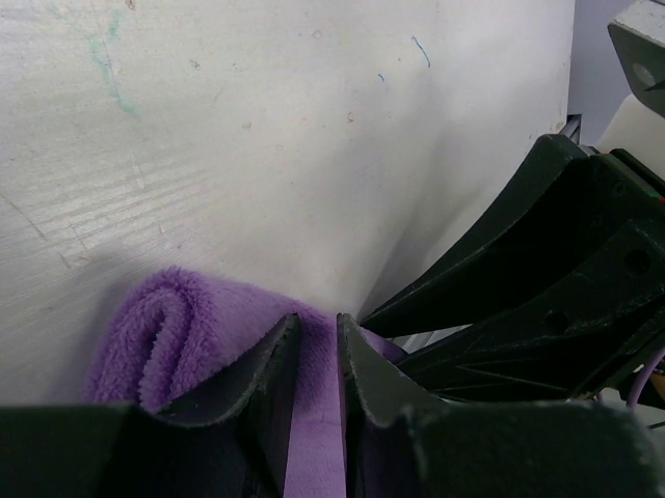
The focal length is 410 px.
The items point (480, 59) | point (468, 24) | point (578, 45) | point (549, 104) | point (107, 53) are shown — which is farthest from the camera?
point (578, 45)

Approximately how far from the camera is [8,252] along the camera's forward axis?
0.086 meters

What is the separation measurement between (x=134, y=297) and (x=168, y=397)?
0.028 m

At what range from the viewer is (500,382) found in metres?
0.171

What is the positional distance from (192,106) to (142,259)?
4.6cm

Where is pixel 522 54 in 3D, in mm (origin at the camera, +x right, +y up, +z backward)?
(162, 176, -356)

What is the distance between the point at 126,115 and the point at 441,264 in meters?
0.137

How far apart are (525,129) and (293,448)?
0.373 metres

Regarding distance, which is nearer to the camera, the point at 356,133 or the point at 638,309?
the point at 638,309

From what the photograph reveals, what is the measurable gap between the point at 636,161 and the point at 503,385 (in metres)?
0.103

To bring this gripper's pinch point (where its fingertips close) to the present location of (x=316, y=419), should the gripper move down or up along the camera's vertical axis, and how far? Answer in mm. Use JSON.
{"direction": "down", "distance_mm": 41}

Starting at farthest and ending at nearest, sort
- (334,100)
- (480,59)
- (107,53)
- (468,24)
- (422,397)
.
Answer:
(480,59), (468,24), (334,100), (107,53), (422,397)

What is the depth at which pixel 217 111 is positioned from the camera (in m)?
0.122

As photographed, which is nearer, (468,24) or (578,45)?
(468,24)

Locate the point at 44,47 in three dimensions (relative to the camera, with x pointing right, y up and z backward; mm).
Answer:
(-63, 44, -86)

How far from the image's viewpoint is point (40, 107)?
3.41 inches

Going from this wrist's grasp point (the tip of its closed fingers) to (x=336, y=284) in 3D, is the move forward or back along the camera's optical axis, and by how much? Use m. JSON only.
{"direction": "forward", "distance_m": 0.034}

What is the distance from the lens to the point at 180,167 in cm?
11.5

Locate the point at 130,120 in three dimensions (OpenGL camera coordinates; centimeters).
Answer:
(-5.3, 3.3, -10.2)

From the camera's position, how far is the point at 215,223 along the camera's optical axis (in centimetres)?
12.7

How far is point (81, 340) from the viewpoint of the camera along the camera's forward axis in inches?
3.93

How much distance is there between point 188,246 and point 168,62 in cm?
5.1

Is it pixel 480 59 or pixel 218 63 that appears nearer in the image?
pixel 218 63

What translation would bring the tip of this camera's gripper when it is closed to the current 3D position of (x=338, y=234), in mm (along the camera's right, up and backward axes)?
(8, 32, -30)

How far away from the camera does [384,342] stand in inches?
7.61

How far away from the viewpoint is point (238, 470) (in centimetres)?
6.9

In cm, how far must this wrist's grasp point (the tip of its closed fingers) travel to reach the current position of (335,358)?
2.4
